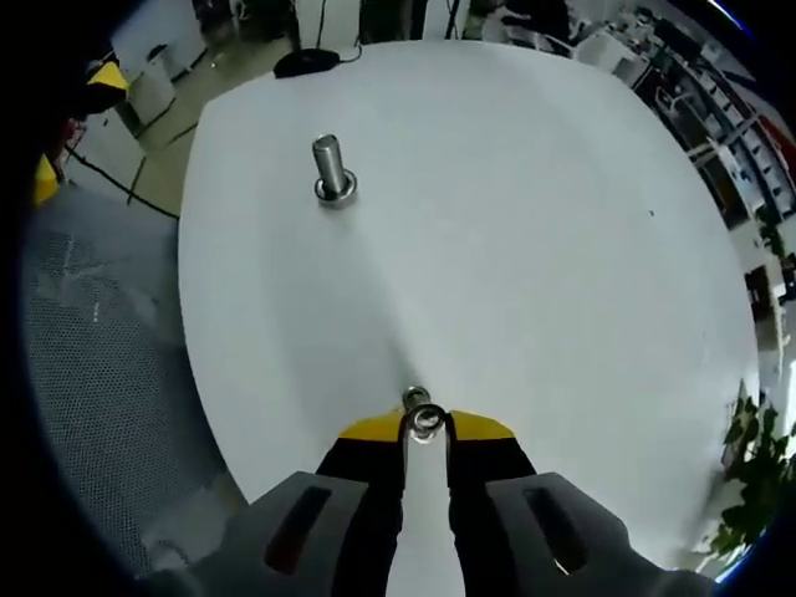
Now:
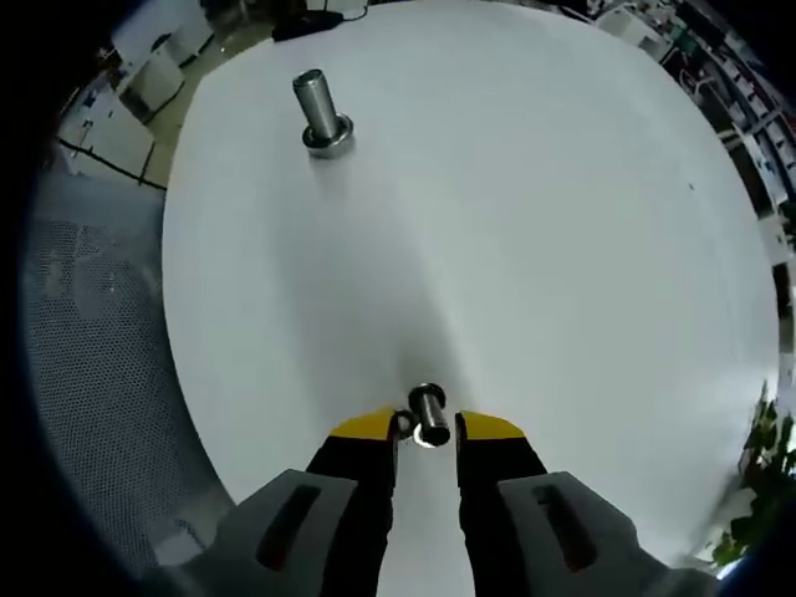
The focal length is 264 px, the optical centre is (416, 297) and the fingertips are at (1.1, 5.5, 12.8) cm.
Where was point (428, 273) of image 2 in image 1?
[419, 304]
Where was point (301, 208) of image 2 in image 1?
[314, 250]
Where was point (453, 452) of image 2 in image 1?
[442, 451]
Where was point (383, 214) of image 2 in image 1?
[383, 258]
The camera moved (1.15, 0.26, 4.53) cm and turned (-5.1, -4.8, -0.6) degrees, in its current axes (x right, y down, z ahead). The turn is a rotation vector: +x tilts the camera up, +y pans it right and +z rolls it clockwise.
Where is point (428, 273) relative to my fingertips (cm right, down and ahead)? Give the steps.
In image 1: (419, 304)
Lens distortion: small
With the camera's turn undone = (419, 304) rotated by (5.1, 4.8, 0.6) degrees = (441, 281)
Parallax in x = 441 − 428 = 13 px
Pixels from centre = 441 − 416 = 25 px
Depth = (focal length × move right − pixels from centre × move ahead) / parallax = (264 × 1.15 − 25 × 4.53) / 13 = (303.6 − 113.25) / 13 = 190.35 / 13 = 14.6 cm
Right of the camera = (x − centre x) × depth / focal length = (428 − 416) × 14.6 / 264 = 0.7 cm
Down from the camera = (y − centre y) × depth / focal length = (273 − 297) × 14.6 / 264 = -1.3 cm
Offset = (right, down, depth) − fingertips = (0.7, -1.3, 14.6) − (1.1, 5.5, 12.8) = (-0.4, -6.8, 1.8) cm
Between the fingers? no
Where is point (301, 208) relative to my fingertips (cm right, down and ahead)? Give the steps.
In image 1: (314, 250)
Lens distortion: too large to triangulate
Depth by eye ≈ 15.4 cm
Right of the camera ≈ -7.6 cm
Down from the camera ≈ -5.9 cm
Offset = (right, down, depth) − fingertips = (-7.6, -5.9, 15.4) − (1.1, 5.5, 12.8) = (-8.7, -11.4, 2.6) cm
Between the fingers? no
